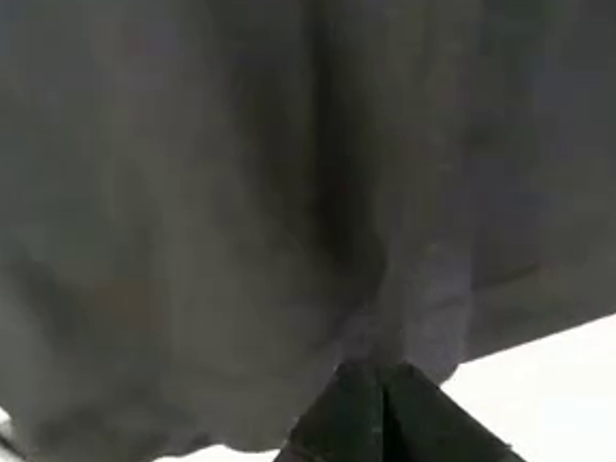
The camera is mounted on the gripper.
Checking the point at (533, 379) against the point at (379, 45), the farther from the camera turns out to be the point at (533, 379).
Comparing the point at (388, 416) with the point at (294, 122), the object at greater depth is the point at (294, 122).
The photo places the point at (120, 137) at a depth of 15 cm.
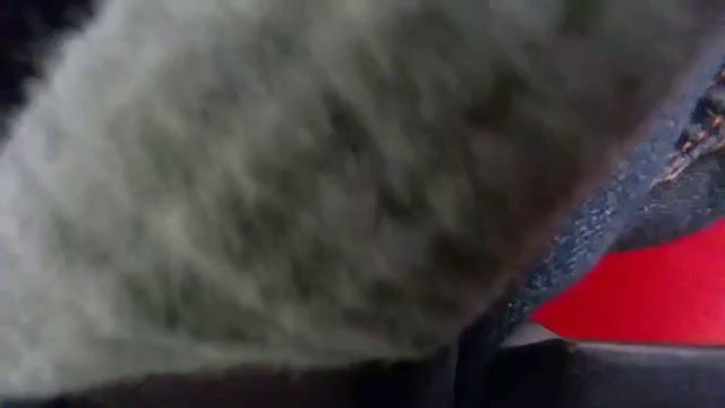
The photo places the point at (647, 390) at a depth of 4 cm.
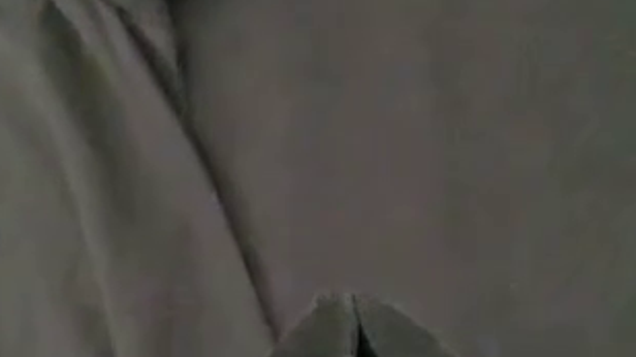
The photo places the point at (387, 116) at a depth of 18 cm.
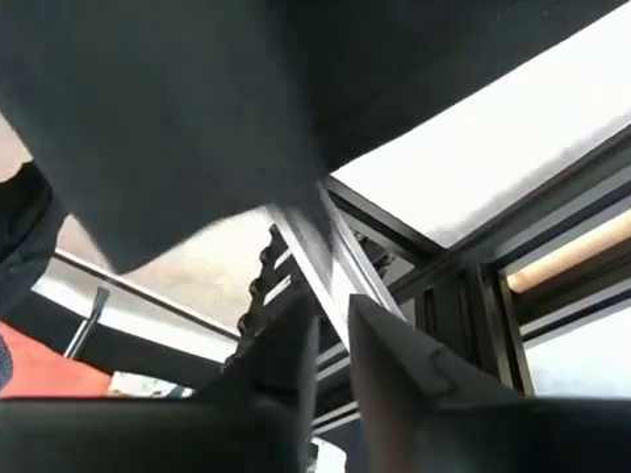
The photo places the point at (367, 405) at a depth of 10 cm.
